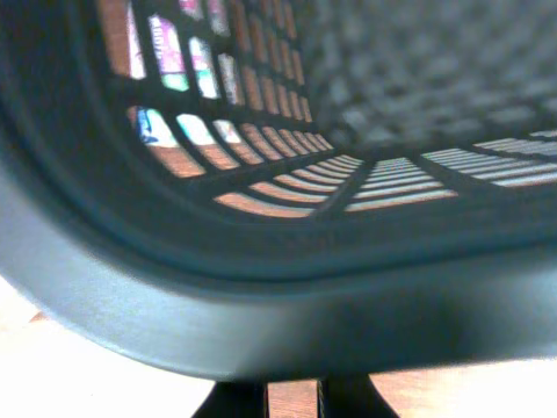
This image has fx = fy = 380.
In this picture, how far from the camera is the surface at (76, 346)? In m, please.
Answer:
Approximately 0.428 m.
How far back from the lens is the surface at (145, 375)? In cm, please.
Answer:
Approximately 40.6 cm.
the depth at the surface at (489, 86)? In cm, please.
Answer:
Approximately 26.5 cm.
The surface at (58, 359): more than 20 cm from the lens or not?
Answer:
Yes.
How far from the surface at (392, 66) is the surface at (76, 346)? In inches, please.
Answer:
Approximately 16.9 in.
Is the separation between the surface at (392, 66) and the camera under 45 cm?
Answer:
Yes.
